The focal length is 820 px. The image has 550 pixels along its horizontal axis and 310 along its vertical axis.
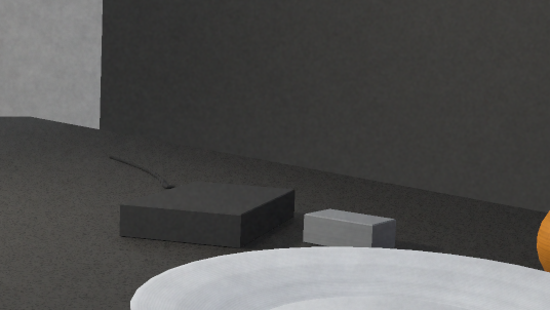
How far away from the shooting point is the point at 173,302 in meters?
0.419

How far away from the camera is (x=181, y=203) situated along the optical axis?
2.162ft

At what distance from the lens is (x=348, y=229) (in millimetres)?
627

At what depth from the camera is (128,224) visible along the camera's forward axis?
648 millimetres

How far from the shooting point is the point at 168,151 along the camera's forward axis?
1317 millimetres

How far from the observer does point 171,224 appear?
25.08 inches

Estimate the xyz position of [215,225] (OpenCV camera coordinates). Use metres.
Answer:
(-0.045, 0.053, 0.627)

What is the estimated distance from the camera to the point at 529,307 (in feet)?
1.493

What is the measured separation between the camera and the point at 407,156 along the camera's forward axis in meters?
1.257

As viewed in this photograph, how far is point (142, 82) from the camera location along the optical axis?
192.6 cm

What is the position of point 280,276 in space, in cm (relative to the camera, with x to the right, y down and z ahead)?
(0.3, 7.3, 49.4)

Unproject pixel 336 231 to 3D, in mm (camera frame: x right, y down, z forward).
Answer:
(47, 59, 634)
